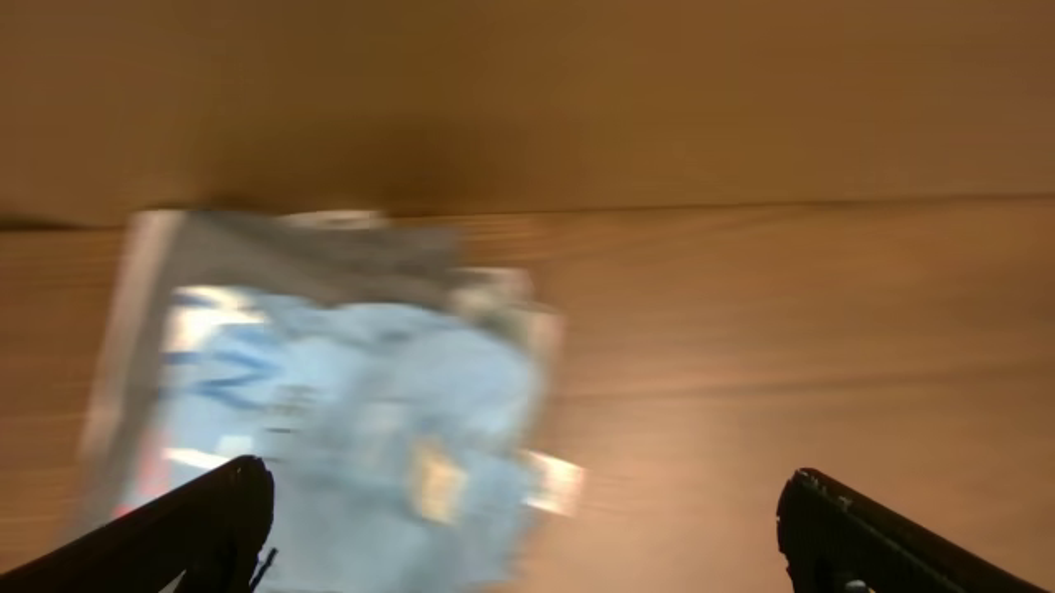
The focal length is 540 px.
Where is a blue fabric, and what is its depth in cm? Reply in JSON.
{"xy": [346, 384], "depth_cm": 30.4}
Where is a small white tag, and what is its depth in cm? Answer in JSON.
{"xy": [562, 476], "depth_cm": 40.2}
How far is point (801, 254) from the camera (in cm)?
47.8
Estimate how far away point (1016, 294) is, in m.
0.473
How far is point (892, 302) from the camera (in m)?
0.466
